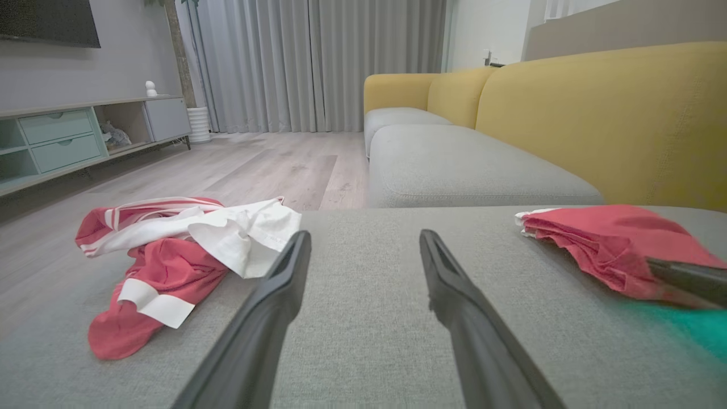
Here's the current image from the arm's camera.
[request] Can you tell if the pale wood floor at x=272, y=165 is more than 500 cm away from the camera? Write 1 for yes and 0 for no.
[reply] 0
[request] Depth check: is the surface at x=296, y=146 in front of the surface at x=243, y=70 from the camera's point of view? Write 1 for yes and 0 for no.
[reply] 1
[request] Tell me how far into the scene the surface at x=77, y=56 sits, measured from the camera.
[reply] 184 cm.
[request] Give me the direct distance from the surface at x=389, y=116 to the pale wood floor at x=272, y=165.
[reply] 96 cm.
[request] What distance separates the surface at x=352, y=100 from the camera?
[reply] 352 cm.
[request] Can you tell if the surface at x=389, y=116 is closer to the camera than the surface at x=334, y=250? Write 1 for yes and 0 for no.
[reply] 0
